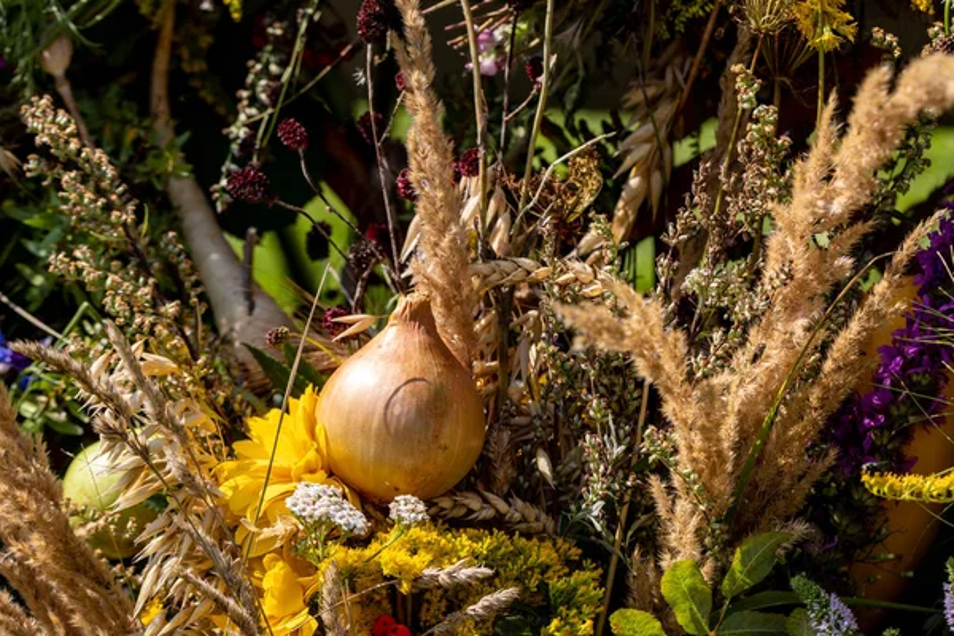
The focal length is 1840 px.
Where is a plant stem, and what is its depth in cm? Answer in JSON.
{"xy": [383, 170], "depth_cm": 100.6}
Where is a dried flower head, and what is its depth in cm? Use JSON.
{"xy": [326, 508], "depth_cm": 78.2}
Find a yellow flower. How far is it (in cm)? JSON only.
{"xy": [283, 466], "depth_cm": 87.3}
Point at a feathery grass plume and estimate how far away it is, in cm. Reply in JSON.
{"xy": [829, 390], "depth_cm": 81.6}
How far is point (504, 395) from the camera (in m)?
0.904
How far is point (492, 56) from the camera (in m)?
1.102
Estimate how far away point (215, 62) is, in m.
1.260
